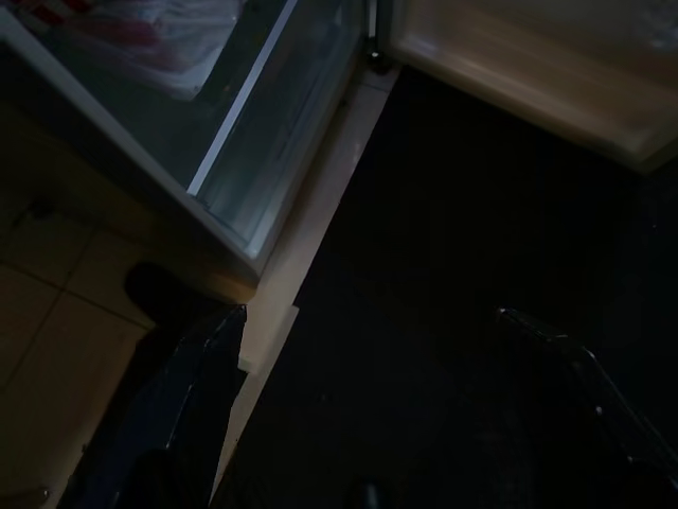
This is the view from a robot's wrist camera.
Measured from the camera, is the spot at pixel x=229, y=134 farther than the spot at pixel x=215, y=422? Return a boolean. True
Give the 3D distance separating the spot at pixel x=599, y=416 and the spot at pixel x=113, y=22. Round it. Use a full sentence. The spot at pixel x=113, y=22 lies at a distance from the spot at pixel x=599, y=416 of about 27 cm.
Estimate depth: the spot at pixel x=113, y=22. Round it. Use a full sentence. The spot at pixel x=113, y=22 lies at roughly 23 cm from the camera.
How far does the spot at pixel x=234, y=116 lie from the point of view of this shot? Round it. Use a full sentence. In camera coordinates, the spot at pixel x=234, y=116 has a depth of 26 cm.
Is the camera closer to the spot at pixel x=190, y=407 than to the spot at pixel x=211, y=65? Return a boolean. True
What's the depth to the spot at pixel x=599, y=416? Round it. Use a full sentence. The camera's distance to the spot at pixel x=599, y=416 comes out to 7 cm.
